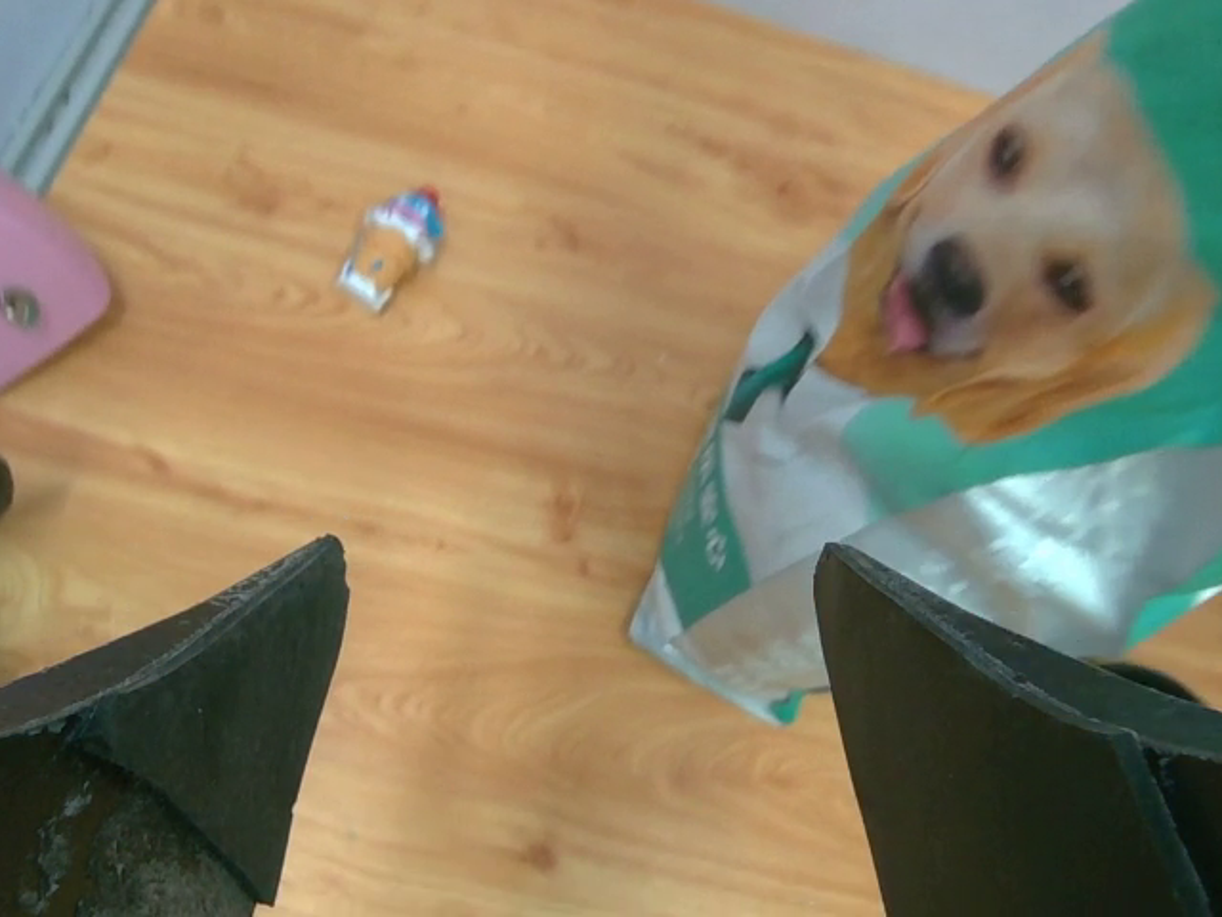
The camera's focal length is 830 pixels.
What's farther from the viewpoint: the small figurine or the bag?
The small figurine is the more distant one.
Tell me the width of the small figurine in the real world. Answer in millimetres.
Around 40 millimeters across.
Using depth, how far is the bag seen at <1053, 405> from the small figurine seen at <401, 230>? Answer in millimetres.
351 millimeters
